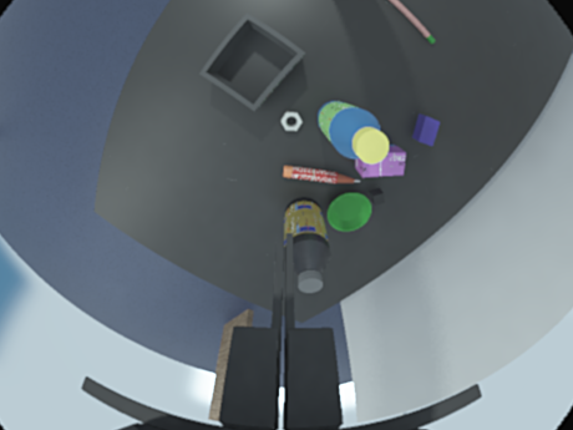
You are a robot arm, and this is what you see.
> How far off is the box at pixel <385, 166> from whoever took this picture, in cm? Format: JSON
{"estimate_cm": 29.1}
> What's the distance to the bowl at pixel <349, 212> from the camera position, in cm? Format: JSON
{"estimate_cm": 38.1}
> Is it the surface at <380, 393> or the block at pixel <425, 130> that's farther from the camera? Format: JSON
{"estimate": "surface at <380, 393>"}
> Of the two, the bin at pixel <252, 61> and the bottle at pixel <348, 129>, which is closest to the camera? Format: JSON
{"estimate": "bottle"}
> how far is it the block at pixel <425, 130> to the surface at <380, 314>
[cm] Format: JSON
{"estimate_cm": 64.0}
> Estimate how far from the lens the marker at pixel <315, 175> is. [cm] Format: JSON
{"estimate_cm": 32.7}
